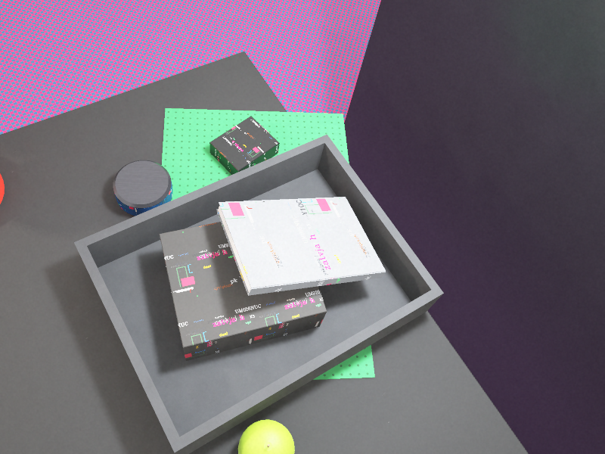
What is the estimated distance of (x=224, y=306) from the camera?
0.73 meters

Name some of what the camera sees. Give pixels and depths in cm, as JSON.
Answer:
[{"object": "book", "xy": [297, 244], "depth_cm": 74.8}, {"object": "can", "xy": [142, 186], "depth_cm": 83.6}, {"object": "box", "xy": [224, 296], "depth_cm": 73.6}]

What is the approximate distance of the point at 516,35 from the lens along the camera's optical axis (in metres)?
0.89

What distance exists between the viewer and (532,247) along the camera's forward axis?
1068mm

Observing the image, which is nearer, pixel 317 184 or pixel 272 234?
pixel 272 234

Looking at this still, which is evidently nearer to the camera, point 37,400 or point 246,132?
point 37,400

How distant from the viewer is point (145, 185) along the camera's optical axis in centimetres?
83.8

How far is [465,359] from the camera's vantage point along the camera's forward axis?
146.5 cm

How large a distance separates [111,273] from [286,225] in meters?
0.26

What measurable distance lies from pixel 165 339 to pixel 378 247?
0.34 meters

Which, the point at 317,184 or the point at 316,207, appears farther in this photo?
the point at 317,184

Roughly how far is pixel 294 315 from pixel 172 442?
21.2 cm

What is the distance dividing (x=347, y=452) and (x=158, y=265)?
366 millimetres

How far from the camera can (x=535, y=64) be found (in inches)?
34.94

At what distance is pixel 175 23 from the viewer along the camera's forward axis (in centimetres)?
200.3

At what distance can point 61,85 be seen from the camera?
181.6 cm

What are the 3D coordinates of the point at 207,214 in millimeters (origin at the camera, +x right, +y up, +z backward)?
(-143, 19, -850)

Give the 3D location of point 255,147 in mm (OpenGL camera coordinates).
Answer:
(-76, 128, -901)
